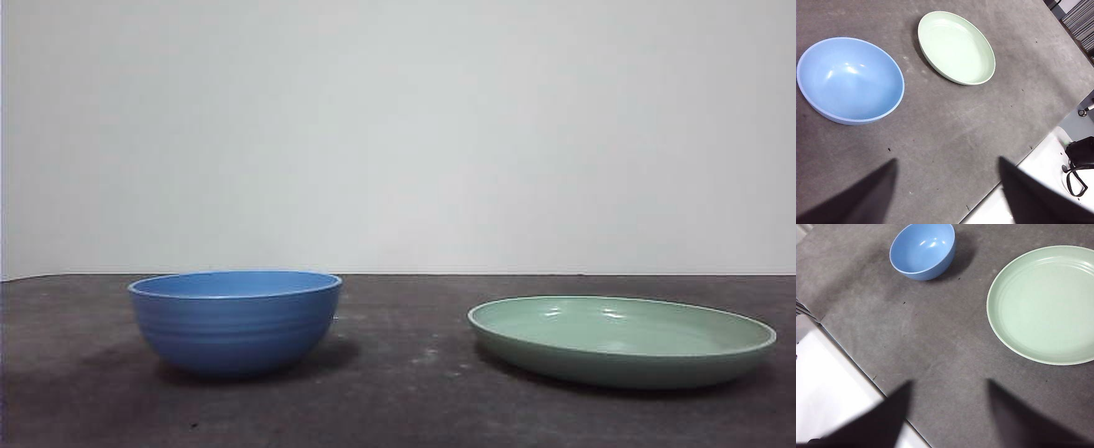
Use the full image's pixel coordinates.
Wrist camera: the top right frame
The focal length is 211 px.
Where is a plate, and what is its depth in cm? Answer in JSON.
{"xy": [955, 46], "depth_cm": 50.1}
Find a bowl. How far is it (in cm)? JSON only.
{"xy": [850, 80], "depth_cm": 33.2}
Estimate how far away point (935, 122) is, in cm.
38.8
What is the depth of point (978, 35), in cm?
53.7
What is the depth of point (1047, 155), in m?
0.49
